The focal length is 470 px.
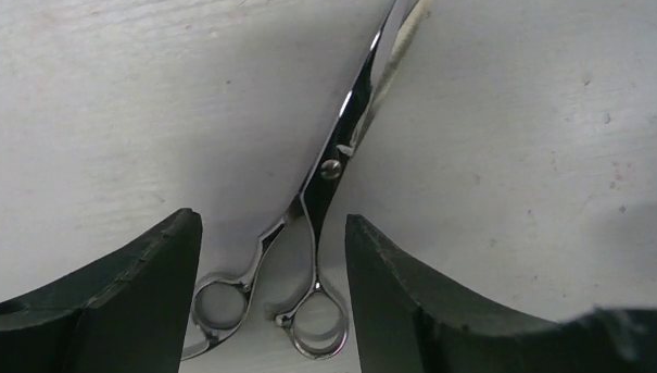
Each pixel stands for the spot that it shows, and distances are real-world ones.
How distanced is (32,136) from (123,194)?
3.6cm

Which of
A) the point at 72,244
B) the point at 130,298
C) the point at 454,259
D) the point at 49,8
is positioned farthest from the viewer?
the point at 454,259

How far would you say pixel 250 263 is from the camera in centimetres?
17.8

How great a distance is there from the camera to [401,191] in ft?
0.578

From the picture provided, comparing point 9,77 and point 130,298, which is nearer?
point 130,298

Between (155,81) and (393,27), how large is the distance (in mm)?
82

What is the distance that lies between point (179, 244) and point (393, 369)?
0.217 ft

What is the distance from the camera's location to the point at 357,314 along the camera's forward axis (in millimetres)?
132

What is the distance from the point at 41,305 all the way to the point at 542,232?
0.173 m

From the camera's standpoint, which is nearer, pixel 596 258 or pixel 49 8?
pixel 49 8

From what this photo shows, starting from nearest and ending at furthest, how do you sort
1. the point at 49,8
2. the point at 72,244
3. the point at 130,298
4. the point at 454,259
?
the point at 130,298
the point at 49,8
the point at 72,244
the point at 454,259

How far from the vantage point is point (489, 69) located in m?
0.166

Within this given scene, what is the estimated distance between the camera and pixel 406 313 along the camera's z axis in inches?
2.99

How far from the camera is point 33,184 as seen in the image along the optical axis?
0.158m

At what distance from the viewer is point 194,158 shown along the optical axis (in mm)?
162

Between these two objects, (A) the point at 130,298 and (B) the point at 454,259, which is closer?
(A) the point at 130,298

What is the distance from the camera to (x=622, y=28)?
16.7cm

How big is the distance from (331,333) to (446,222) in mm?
63

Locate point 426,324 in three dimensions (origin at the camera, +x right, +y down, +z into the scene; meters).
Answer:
(0.014, 0.019, 0.068)

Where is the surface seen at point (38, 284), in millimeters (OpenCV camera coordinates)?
(-110, 37, 170)

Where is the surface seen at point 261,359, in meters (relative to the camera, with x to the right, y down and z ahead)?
(-0.028, 0.070, 0.192)

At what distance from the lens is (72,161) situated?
0.157m

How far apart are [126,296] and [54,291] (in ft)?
0.041
